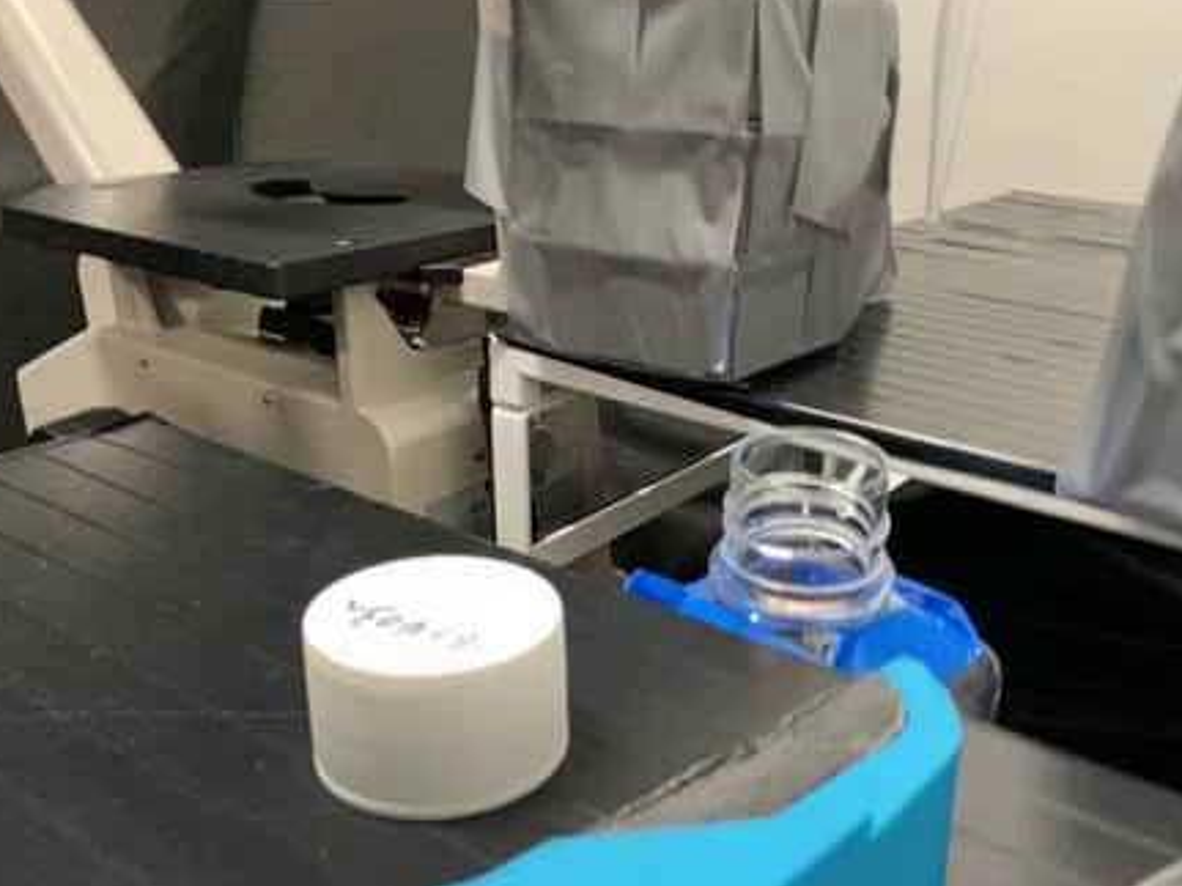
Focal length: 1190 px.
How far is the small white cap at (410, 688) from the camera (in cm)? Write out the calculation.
True span ≈ 3.7 cm
Edge pixels: (309, 695), (566, 679)
Span in pixels = √((566 - 309)² + (695 - 679)²) = 257 px
Depth = focal length × true span / span in pixels = 1190 × 3.7 / 257 = 17.1 cm
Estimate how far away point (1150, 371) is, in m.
0.27
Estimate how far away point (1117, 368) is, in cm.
27.7
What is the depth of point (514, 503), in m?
0.44
